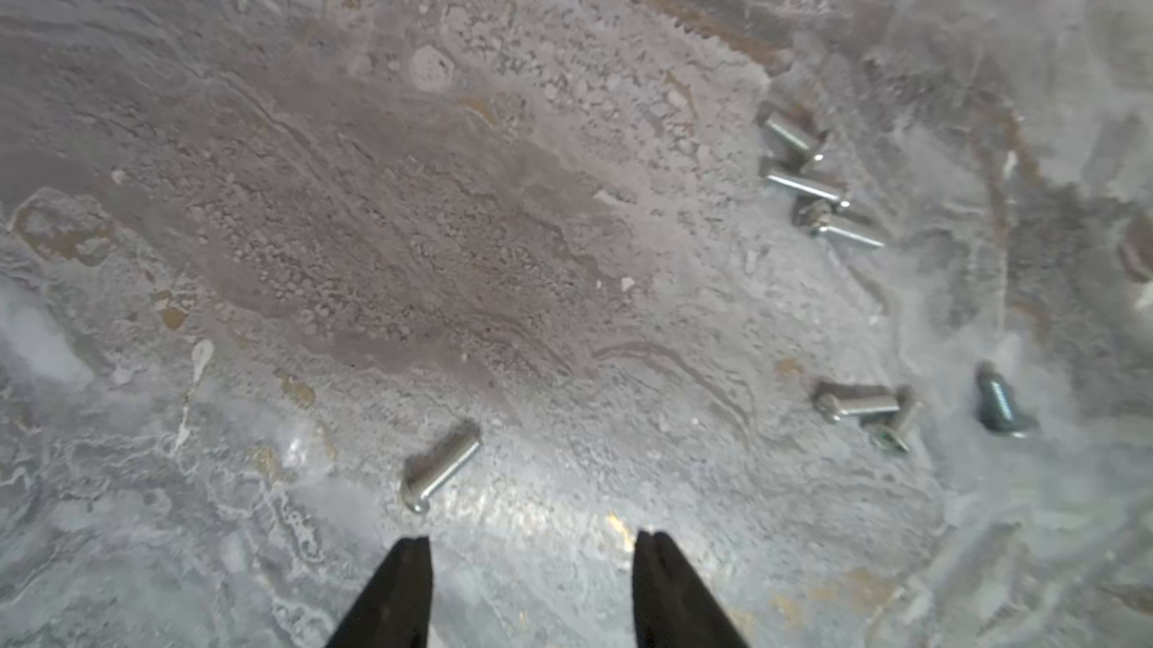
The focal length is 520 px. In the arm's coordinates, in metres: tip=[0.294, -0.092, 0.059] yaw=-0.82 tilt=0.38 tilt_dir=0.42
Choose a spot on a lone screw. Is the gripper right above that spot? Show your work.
Lone screw: pixel (1000, 404)
Spot straight below the gripper: (511, 443)
Offset right in the picture ≈ 0.142 m
Offset up in the picture ≈ 0.004 m
Picture right, in the arm's axes = (cos(yaw), sin(yaw)) = (cos(-0.82), sin(-0.82)) = (0.682, -0.731)
Picture up, in the arm's axes = (-sin(yaw), cos(yaw)) = (0.731, 0.682)
Move = offset right * picture right + offset up * picture up = 0.142 * (0.682, -0.731) + 0.004 * (0.731, 0.682) = (0.100, -0.101) m
Target = tip + move = (0.294, -0.092) + (0.100, -0.101) = (0.394, -0.193) m
Distance to move = sqrt(0.100^2 + (-0.101)^2) = 0.142 m
Lined up (within 0.02 m)? 0.142 >= 0.02, so no
